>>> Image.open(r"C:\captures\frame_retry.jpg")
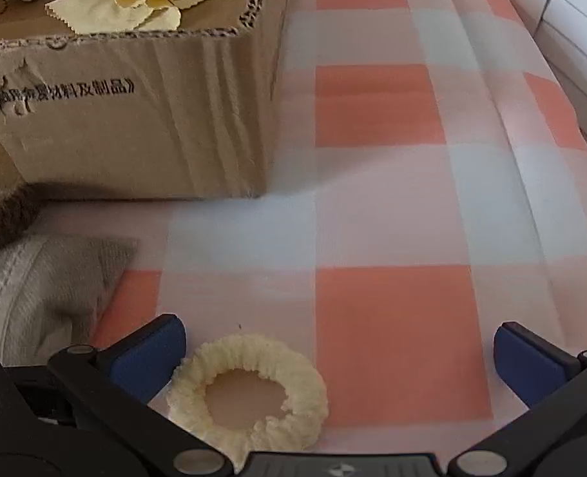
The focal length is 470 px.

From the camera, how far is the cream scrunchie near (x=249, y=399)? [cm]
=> about 14.3 centimeters
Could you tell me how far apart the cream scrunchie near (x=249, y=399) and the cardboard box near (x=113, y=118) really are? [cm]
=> about 9.7 centimeters
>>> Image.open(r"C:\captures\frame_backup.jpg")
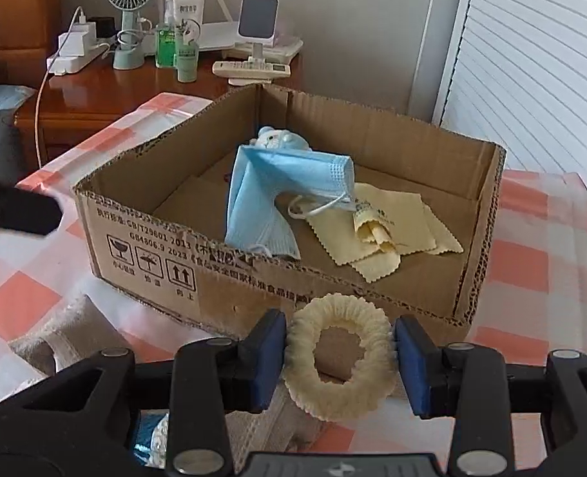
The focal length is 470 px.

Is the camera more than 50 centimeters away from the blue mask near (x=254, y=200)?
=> nope
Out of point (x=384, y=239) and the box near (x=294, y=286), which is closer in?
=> the box near (x=294, y=286)
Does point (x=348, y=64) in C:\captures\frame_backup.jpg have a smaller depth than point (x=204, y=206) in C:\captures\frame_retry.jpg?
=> nope
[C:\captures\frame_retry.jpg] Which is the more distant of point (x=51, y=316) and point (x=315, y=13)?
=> point (x=315, y=13)
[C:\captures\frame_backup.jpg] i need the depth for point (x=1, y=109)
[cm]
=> about 73.1 centimeters
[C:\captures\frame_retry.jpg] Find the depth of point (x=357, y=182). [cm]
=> about 18.5 centimeters
